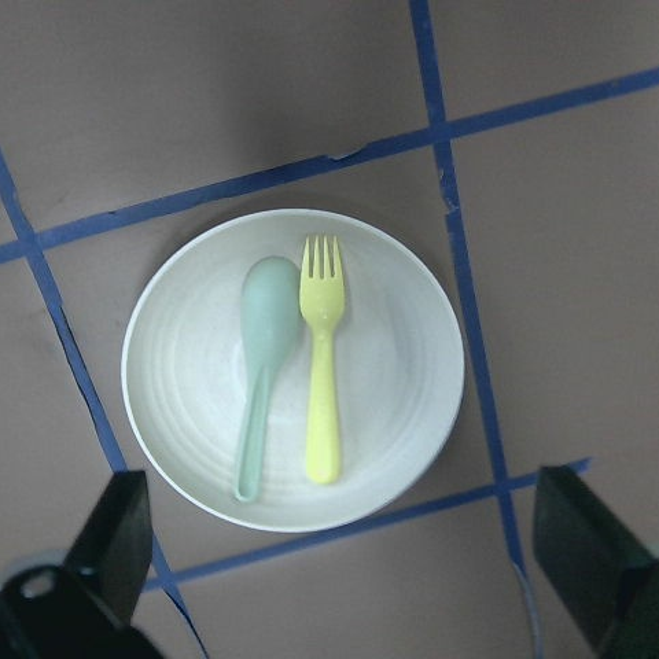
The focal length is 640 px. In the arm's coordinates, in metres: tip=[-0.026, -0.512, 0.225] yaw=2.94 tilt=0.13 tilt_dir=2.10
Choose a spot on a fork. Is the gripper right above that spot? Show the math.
Fork: at (321, 282)
Spot straight below the gripper: (289, 279)
Offset right in the picture ≈ 0.017 m
Offset up in the picture ≈ 0.000 m
Picture right, in the arm's axes = (cos(yaw), sin(yaw)) = (cos(2.94), sin(2.94)) = (-0.980, 0.200)
Picture up, in the arm's axes = (-sin(yaw), cos(yaw)) = (-0.200, -0.980)
Move = offset right × picture right + offset up × picture up = 0.017 × (-0.980, 0.200) + 0.000 × (-0.200, -0.980) = (-0.017, 0.003) m
Target = tip + move = (-0.026, -0.512) + (-0.017, 0.003) = (-0.043, -0.509) m
Distance to move = √((-0.017)² + 0.003²) = 0.017 m
Lined up (within 0.02 m)? 0.017 < 0.02, so yes
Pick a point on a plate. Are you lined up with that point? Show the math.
Plate: at (398, 335)
Spot straight below the gripper: (289, 279)
Offset right in the picture ≈ 0.067 m
Offset up in the picture ≈ -0.040 m
Picture right, in the arm's axes = (cos(yaw), sin(yaw)) = (cos(2.94), sin(2.94)) = (-0.980, 0.200)
Picture up, in the arm's axes = (-sin(yaw), cos(yaw)) = (-0.200, -0.980)
Move = offset right × picture right + offset up × picture up = 0.067 × (-0.980, 0.200) + (-0.040) × (-0.200, -0.980) = (-0.058, 0.053) m
Target = tip + move = (-0.026, -0.512) + (-0.058, 0.053) = (-0.084, -0.459) m
Distance to move = √((-0.058)² + 0.053²) = 0.079 m
Lined up (within 0.02 m)? 0.079 ≥ 0.02, so no
